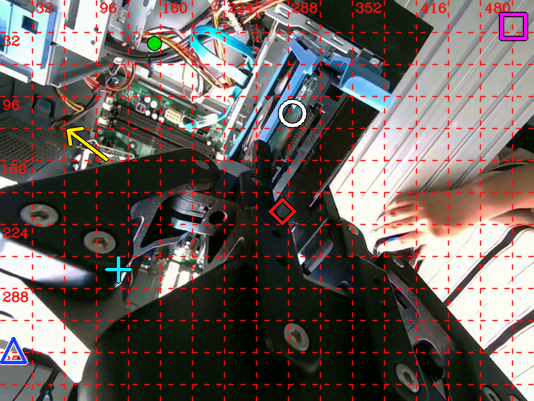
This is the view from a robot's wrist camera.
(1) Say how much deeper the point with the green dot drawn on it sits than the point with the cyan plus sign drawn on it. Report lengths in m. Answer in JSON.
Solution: {"value_m": 0.292}
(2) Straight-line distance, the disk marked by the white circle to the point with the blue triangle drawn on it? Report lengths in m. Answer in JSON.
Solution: {"value_m": 0.537}
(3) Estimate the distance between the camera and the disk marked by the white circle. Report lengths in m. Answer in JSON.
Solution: {"value_m": 0.152}
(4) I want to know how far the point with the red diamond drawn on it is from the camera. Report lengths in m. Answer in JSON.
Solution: {"value_m": 0.149}
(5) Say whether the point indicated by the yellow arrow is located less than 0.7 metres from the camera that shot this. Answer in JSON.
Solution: {"value": true}
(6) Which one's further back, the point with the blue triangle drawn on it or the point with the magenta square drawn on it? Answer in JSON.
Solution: {"value": "point with the blue triangle drawn on it"}
